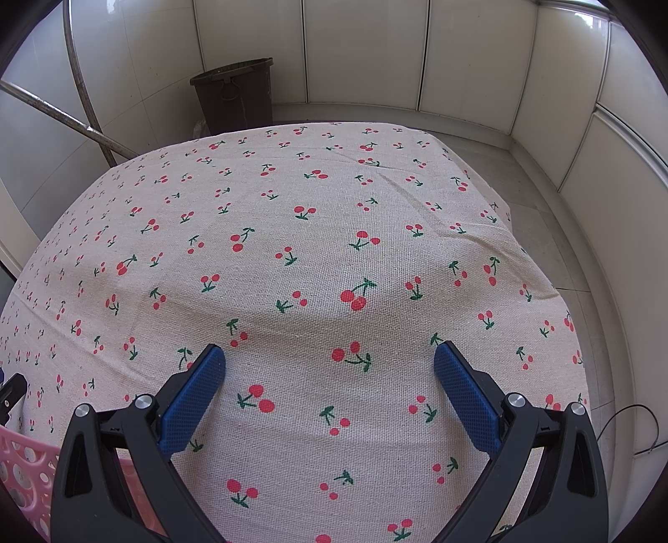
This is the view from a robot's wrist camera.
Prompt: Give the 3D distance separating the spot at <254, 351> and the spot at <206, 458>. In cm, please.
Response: about 5.9 cm

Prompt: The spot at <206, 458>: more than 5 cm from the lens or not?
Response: yes

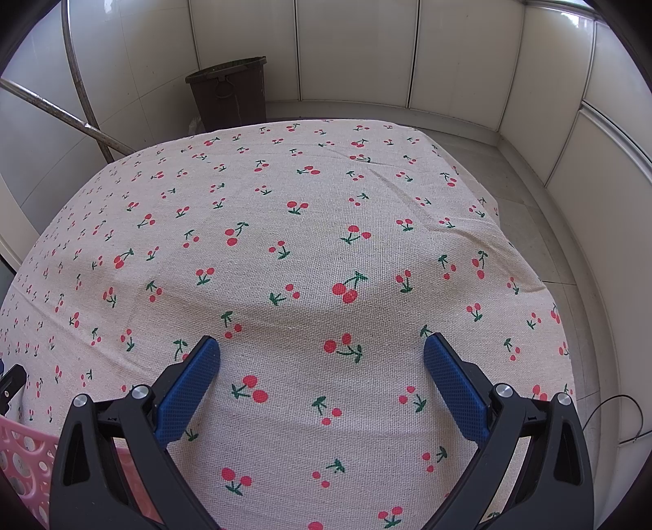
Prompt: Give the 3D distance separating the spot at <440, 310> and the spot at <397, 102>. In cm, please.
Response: about 96.3 cm

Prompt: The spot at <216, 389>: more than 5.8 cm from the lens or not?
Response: yes

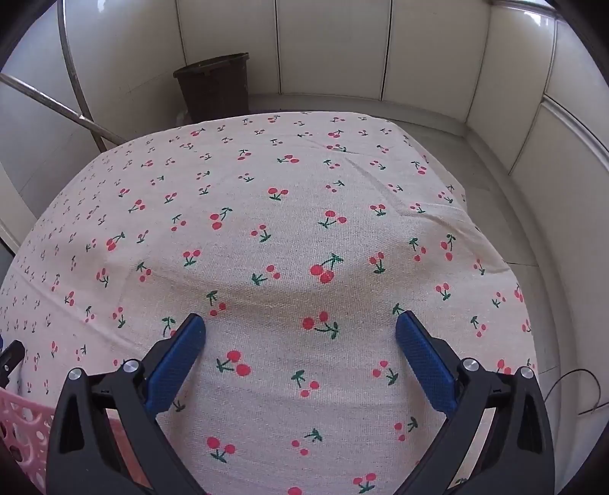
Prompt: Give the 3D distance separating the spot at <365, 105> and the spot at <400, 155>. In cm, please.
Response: about 96.9 cm

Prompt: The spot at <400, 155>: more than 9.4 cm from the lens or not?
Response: yes

